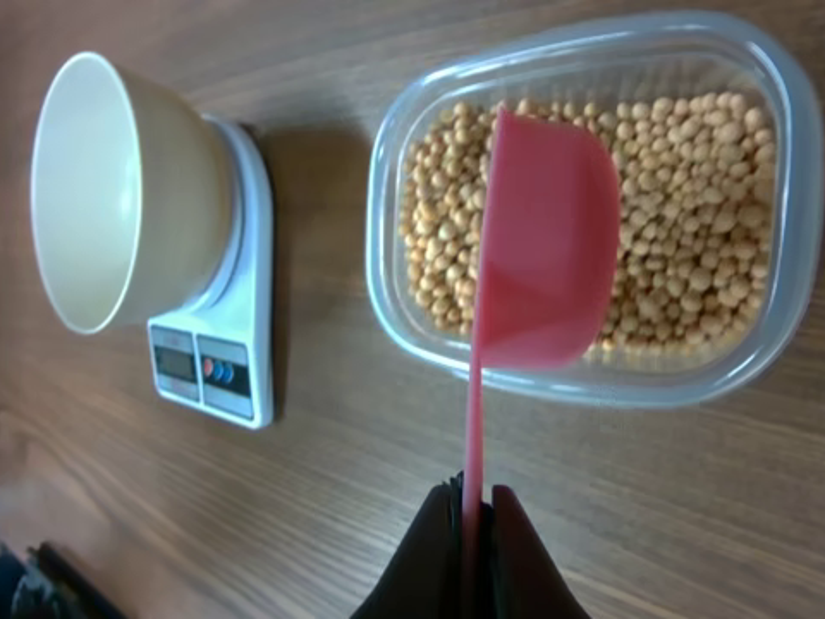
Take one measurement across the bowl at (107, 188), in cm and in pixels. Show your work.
Actual size ≈ 13.8 cm
Edge pixels: (131, 74), (131, 322)
Size in pixels = 322 - 74 = 248 px
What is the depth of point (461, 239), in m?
0.222
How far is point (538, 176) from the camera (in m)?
0.133
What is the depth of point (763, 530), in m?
0.214
